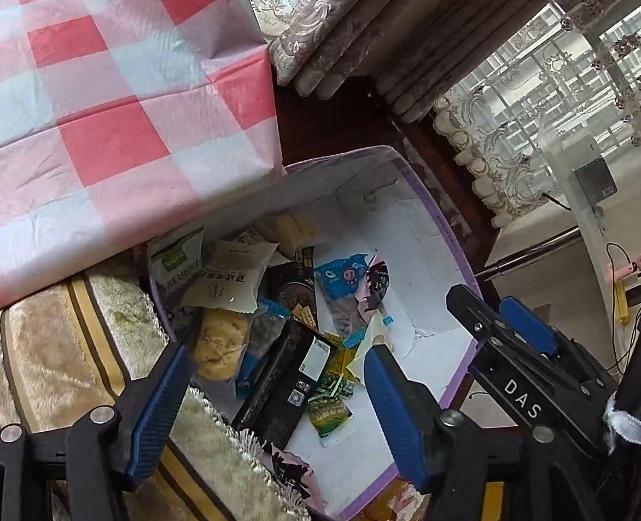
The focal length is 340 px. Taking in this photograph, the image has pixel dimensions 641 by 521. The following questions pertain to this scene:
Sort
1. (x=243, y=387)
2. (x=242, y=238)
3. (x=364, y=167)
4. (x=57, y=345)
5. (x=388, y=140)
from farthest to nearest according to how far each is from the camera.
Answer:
(x=388, y=140)
(x=364, y=167)
(x=242, y=238)
(x=243, y=387)
(x=57, y=345)

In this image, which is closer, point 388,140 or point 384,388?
point 384,388

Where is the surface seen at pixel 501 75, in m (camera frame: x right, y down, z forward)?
(0.895, -0.861, 1.266)

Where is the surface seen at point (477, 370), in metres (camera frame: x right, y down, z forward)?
(0.081, 0.054, 0.152)

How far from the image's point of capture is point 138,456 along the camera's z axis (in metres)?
0.06

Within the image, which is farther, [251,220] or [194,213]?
[251,220]

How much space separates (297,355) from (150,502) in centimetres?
23.4

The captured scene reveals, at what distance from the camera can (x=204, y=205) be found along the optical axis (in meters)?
0.18

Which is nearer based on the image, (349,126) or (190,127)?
(190,127)

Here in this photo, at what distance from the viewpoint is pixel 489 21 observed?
1.00 m

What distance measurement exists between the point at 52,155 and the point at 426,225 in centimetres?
37.8

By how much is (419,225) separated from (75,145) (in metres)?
0.36

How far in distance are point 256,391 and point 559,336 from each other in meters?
0.25

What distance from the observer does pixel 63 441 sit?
2.25 inches

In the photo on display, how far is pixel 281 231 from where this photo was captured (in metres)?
0.34

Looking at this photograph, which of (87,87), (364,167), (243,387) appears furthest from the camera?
(364,167)

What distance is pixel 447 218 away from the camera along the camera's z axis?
1746 mm

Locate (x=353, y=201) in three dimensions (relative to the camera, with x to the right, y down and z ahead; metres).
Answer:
(0.044, -0.077, 0.438)

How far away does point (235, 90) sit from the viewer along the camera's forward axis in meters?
0.21

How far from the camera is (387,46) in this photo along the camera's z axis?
49.32 inches

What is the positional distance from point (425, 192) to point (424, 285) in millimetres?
119

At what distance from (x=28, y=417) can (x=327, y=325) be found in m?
0.32

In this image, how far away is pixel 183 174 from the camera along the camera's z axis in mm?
177
